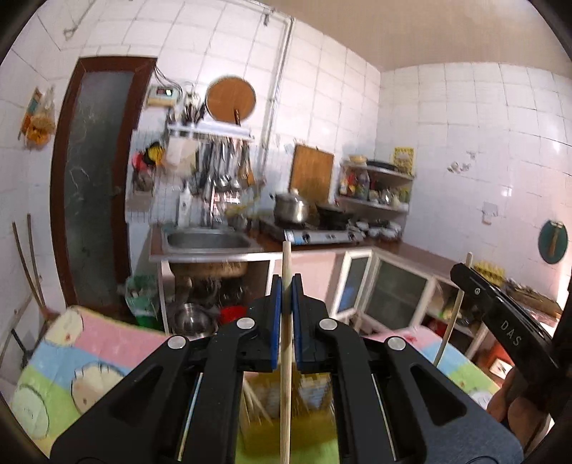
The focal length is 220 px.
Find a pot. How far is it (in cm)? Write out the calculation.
Position in the image: (290, 208)
Endpoints: (273, 210), (309, 204)
Size in pixels = sqrt((309 - 273)^2 + (210 - 204)^2) = 36 px
Actual size: about 23.0 cm
Distance = focal length * actual size / size in pixels = 220 * 23.0 / 36 = 140.6 cm
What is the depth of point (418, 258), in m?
1.450
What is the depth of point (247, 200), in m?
1.564
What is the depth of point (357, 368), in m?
0.056
